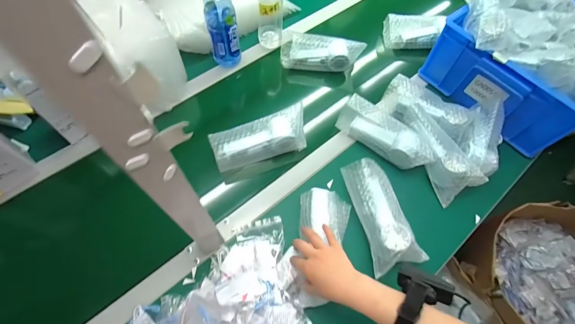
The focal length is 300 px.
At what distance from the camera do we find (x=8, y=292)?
1.520 ft

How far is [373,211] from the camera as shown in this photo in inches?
21.74

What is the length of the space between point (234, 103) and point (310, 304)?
2.003ft

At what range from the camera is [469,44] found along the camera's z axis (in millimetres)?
625

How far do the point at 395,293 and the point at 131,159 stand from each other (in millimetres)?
365

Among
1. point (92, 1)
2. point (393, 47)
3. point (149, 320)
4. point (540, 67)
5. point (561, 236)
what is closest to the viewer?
point (149, 320)

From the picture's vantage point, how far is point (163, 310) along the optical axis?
0.498 metres

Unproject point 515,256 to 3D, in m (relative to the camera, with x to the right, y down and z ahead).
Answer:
(0.826, 0.342, 1.072)

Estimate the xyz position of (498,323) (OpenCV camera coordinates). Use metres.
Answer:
(0.634, 0.486, 0.892)

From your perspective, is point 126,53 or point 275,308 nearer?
point 275,308

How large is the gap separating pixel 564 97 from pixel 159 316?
2.736ft

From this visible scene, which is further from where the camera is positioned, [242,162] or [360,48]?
[360,48]

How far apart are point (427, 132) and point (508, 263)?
0.801m

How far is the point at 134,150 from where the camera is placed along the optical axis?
23.5cm

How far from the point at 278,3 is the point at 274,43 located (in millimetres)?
119

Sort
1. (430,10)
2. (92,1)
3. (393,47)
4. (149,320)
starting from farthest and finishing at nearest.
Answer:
(430,10) > (393,47) > (92,1) > (149,320)

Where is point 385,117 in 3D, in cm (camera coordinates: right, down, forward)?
(20.2, -9.2, 61.5)

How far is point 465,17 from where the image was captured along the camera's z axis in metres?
0.656

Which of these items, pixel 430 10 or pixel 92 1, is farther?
pixel 430 10

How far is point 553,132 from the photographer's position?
0.615 m

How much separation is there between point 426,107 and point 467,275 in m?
0.623

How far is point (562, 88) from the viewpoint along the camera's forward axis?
57.0cm

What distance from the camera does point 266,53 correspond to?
81.9cm
